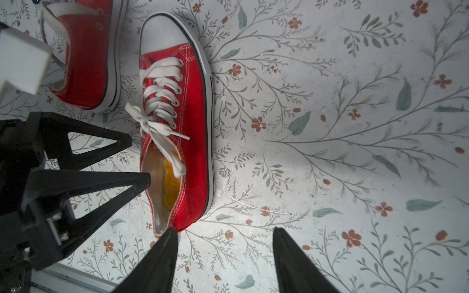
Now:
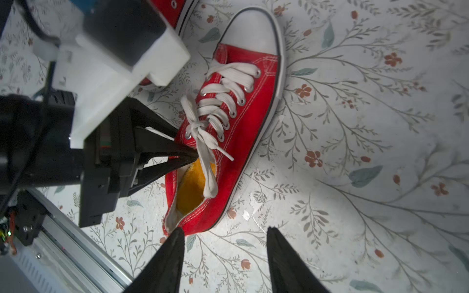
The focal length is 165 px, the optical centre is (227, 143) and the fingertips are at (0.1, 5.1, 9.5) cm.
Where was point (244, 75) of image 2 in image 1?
[169, 67]
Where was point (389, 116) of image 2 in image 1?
[304, 69]
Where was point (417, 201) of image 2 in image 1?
[341, 129]
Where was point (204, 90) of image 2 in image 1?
[145, 94]
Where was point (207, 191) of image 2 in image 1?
[177, 172]
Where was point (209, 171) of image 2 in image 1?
[173, 156]
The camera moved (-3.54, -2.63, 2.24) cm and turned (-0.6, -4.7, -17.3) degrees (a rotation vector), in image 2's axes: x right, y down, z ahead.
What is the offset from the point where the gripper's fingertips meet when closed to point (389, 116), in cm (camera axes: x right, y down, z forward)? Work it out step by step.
Same point in image 1: (304, 69)
Lens distortion: small
Corrected for the turn = (304, 69) rotated by (0.6, 4.7, 17.3) degrees = (342, 93)
Disparity in x = 342 - 389 = -47 px
Pixels from centre = 342 - 227 = 115 px
Depth = (focal length * move right - pixels from centre * move ahead) / disparity = (165 * (-3.54) - 115 * 2.24) / (-47) = (-584.1 - 257.6) / (-47) = -841.7 / (-47) = 17.9 cm
Right of the camera ~ 17.7 cm
Down from the camera ~ -2.7 cm
From the fingertips = (right, down, depth) - fingertips = (17.7, -2.7, 17.9) - (0.1, 5.1, 9.5) = (17.6, -7.8, 8.4) cm
Is that point where the fingertips would close? no
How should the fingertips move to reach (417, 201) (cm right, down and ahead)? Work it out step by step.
Same point in image 1: (341, 129)
Lens distortion: small
Corrected for the turn = (341, 129) rotated by (0.6, 4.7, 17.3) degrees = (361, 165)
Disparity in x = 361 - 417 = -56 px
Pixels from centre = 361 - 227 = 134 px
Depth = (focal length * move right - pixels from centre * move ahead) / disparity = (165 * (-3.54) - 134 * 2.24) / (-56) = (-584.1 - 300.16) / (-56) = -884.26 / (-56) = 15.8 cm
Right of the camera ~ 18.3 cm
Down from the camera ~ 5.2 cm
From the fingertips = (right, down, depth) - fingertips = (18.3, 5.2, 15.8) - (0.1, 5.1, 9.5) = (18.2, 0.1, 6.3) cm
Is that point where the fingertips would close? no
